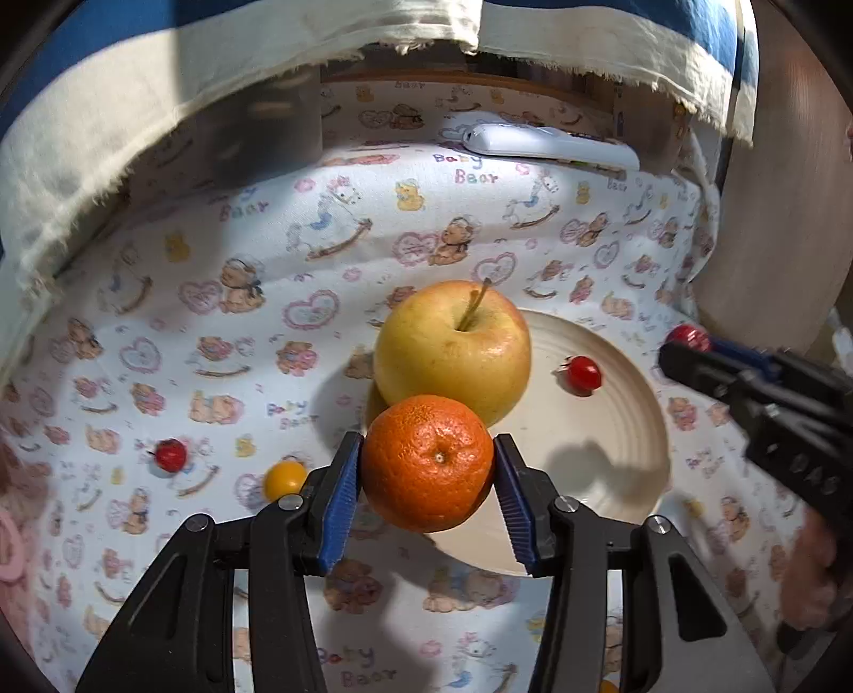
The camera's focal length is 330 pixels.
If a sideways scanning beam hits the small red fruit located at (170,453) after the orange located at (427,451), is it travelling toward the left or right?
Left
To move the orange located at (427,451) onto the spot of the small red fruit located at (170,453) by the shortest path, which way does it go in the image, right or left?
Left
If this picture were projected onto a translucent screen, which side would the bear-print cloth located at (220,323) be on for someone watching from behind it: left or right?
Right
Assuming x increases rightward, does the bear-print cloth located at (220,323) have a smaller x-coordinate than the image's centre pixel?
Yes
With fake shallow focus locked on the nearest part of the scene, which of the yellow apple or the orange located at (427,451) would look crisper?
The orange
